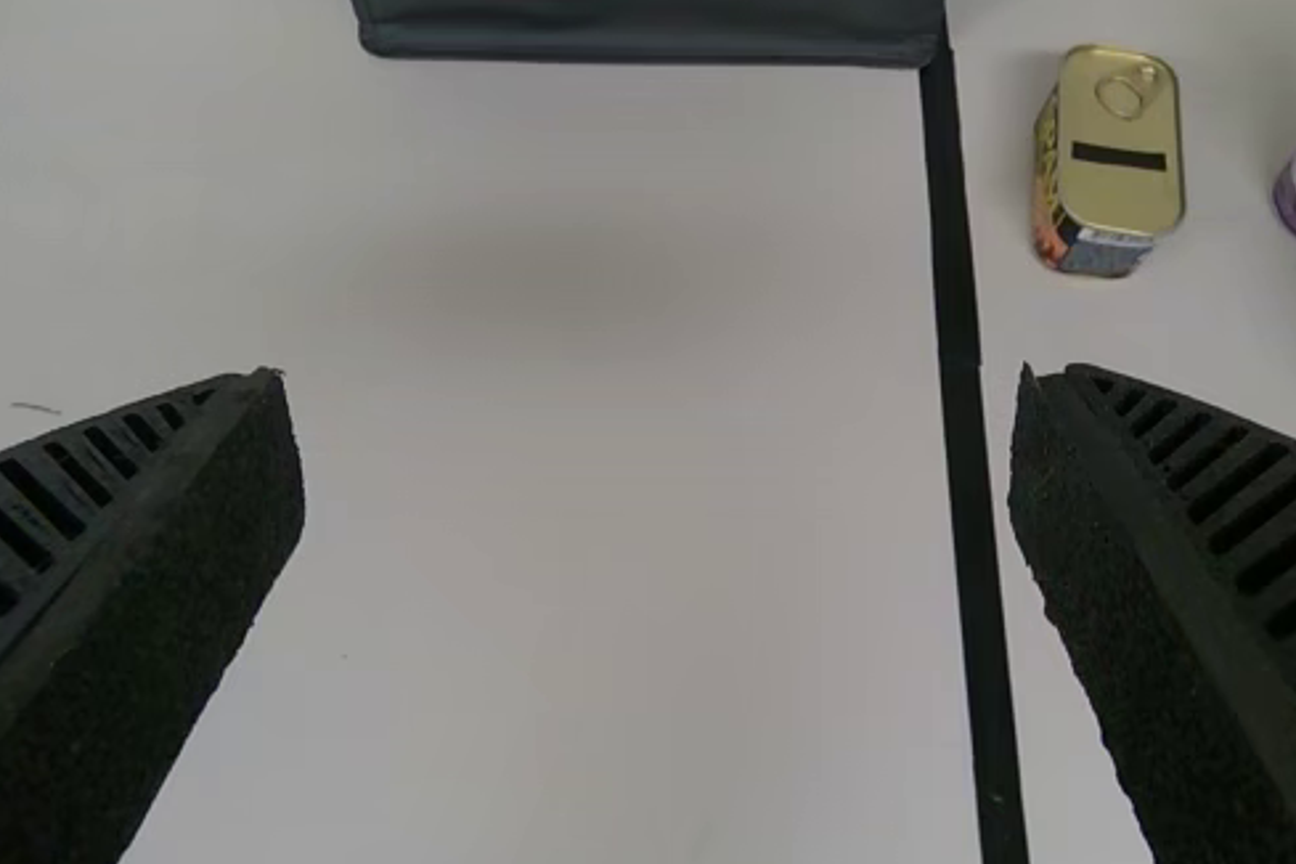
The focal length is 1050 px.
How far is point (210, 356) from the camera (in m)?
0.47
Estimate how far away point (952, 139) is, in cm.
52.2
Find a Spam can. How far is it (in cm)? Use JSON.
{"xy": [1109, 131], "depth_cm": 47.0}
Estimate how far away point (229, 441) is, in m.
0.10
